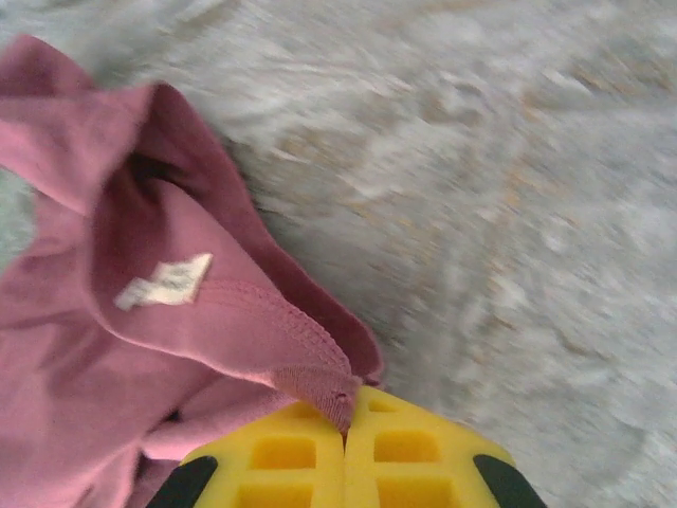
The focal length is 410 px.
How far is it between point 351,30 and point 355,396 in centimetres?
17.4

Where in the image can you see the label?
(164, 282)

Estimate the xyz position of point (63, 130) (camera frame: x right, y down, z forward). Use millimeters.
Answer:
(-124, -55, 183)

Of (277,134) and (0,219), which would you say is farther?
(0,219)

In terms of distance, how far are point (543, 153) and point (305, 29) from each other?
0.428 ft

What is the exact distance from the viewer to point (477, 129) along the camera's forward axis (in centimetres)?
16.6

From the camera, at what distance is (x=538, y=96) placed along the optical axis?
15.7 cm

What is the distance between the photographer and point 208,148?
0.635 ft

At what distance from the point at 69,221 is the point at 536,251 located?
0.247m

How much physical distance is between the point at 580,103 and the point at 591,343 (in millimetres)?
87

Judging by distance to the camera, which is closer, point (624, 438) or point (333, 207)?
point (624, 438)

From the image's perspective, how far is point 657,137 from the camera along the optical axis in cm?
14.0

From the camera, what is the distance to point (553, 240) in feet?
0.500

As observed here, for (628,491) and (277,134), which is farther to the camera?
(277,134)

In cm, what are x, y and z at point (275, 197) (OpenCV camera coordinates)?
(-3.2, -2.9, 20.9)

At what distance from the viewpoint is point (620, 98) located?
0.145 meters

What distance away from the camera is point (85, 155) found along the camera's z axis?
0.587 feet

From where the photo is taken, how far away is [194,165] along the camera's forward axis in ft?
0.631
